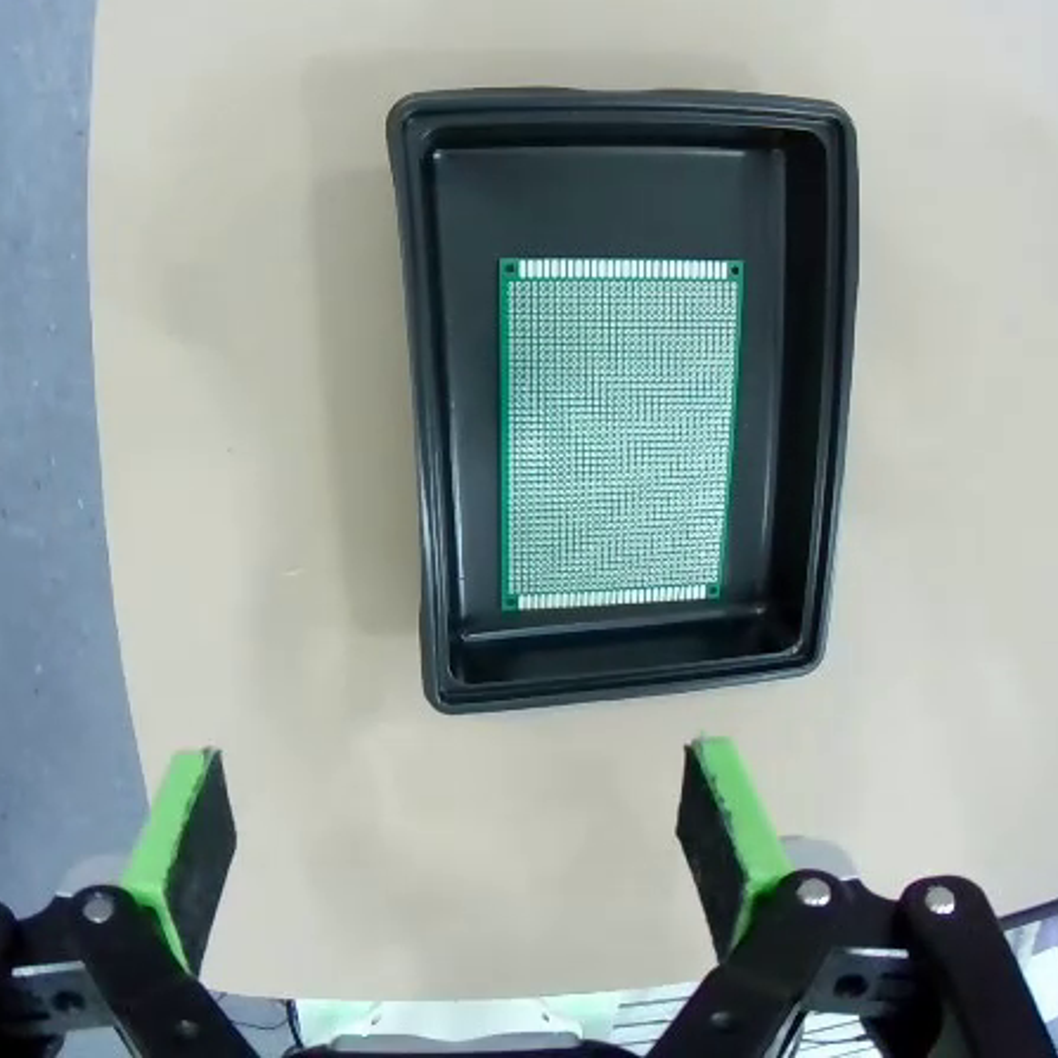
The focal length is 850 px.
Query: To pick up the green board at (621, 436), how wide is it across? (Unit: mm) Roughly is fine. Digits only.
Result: 79
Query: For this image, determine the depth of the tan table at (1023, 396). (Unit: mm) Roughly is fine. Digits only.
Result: 280
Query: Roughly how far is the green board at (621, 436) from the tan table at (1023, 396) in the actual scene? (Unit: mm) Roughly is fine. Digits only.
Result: 169
